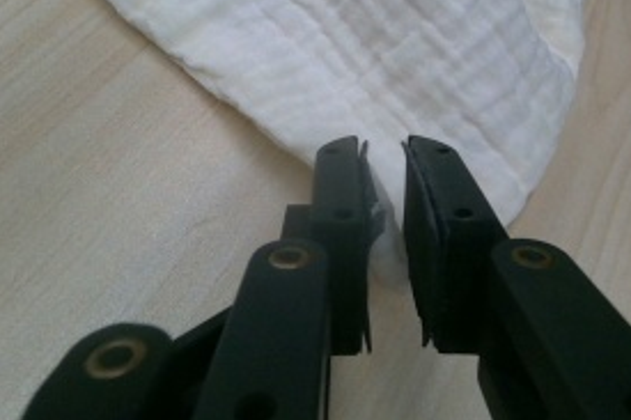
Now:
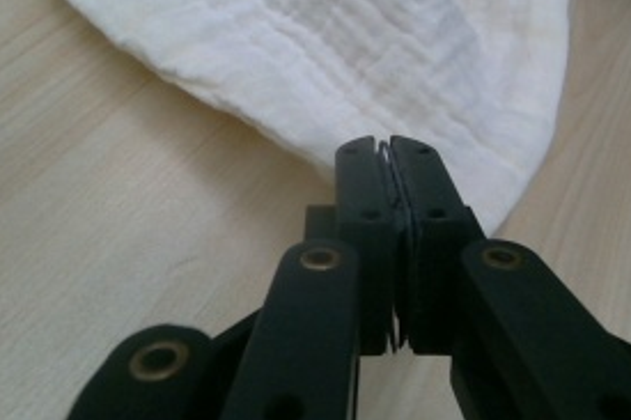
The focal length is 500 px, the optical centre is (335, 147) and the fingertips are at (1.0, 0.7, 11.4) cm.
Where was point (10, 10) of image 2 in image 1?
out of view
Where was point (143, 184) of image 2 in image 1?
[158, 141]
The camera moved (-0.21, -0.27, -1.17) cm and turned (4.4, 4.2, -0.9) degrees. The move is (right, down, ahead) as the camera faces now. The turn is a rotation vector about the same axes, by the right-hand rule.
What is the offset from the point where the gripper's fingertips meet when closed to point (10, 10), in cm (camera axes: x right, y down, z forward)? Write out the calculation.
In image 1: out of view, so can't triangulate
Depth: about 14.4 cm
Right of the camera: about -9.5 cm
Down from the camera: about -4.0 cm
From the fingertips = (right, down, depth) - fingertips = (-9.5, -4.0, 14.4) - (1.0, 0.7, 11.4) = (-10.5, -4.7, 3.0) cm
Between the fingers? no
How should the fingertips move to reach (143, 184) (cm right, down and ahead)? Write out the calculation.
In image 1: (158, 141)
Lens distortion: small
With the camera's turn undone = (158, 141) rotated by (-4.4, -4.2, 0.9) degrees = (115, 177)
Shift in x = 115 - 143 = -28 px
Pixels from centre = 115 - 335 = -220 px
Depth = (focal length * move right - pixels from centre * move ahead) / shift = (500 * (-0.21) - (-220) * (-1.17)) / (-28) = (-105 - 257.4) / (-28) = -362.4 / (-28) = 12.9 cm
Right of the camera = (x - centre x) * depth / focal length = (143 - 335) * 12.9 / 500 = -5.0 cm
Down from the camera = (y - centre y) * depth / focal length = (184 - 147) * 12.9 / 500 = 1.0 cm
From the fingertips = (right, down, depth) - fingertips = (-5.0, 1.0, 12.9) - (1.0, 0.7, 11.4) = (-6.0, 0.3, 1.5) cm
Between the fingers? no
